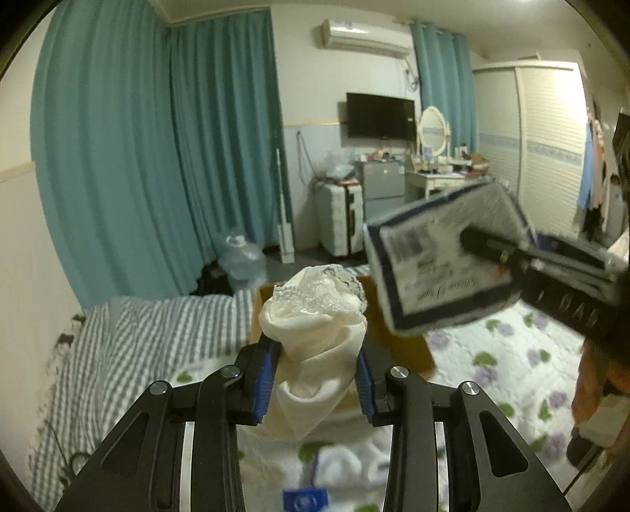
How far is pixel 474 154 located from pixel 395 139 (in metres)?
0.91

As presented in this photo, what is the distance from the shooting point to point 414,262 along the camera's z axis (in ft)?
0.45

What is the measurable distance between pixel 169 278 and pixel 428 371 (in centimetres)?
150.1

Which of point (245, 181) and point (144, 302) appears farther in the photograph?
point (245, 181)

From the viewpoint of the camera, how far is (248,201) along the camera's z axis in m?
2.04

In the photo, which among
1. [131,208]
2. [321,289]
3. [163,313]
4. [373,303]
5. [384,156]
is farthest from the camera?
[384,156]

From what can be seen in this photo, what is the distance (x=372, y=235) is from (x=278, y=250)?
2.18 m

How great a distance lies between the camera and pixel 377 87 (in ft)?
5.77

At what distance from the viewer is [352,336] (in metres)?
0.10

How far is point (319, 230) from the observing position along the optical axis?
220.4 centimetres

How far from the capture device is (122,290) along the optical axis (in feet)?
2.71

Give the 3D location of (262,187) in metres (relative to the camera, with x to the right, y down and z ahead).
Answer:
(-0.446, -0.689, 2.047)

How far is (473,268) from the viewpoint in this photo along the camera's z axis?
0.12 meters

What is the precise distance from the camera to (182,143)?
160.9 centimetres

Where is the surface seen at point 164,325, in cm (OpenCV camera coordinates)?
(-32.6, 13.3, 45.1)

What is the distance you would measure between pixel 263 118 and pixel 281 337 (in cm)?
215.6

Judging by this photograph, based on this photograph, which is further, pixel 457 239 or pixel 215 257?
pixel 215 257

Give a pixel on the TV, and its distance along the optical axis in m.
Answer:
(380, 115), 1.842 m

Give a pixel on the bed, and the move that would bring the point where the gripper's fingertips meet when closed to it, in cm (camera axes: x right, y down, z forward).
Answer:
(512,355), offset (33.8, 11.8, 15.6)
